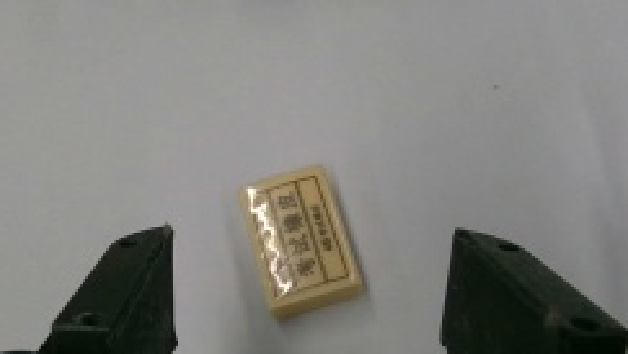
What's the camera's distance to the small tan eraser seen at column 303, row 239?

134mm

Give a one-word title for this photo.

Stationery

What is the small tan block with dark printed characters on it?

A wrapped eraser

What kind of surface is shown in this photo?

It is a plain, pale grey or white surface.

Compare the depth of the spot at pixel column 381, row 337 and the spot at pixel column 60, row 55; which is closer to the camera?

the spot at pixel column 381, row 337

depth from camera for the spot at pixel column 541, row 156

155mm

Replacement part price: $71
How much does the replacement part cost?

$71

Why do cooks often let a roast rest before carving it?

Resting helps the meat hold on to its juices when it is cut.

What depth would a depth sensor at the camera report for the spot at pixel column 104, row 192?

157mm

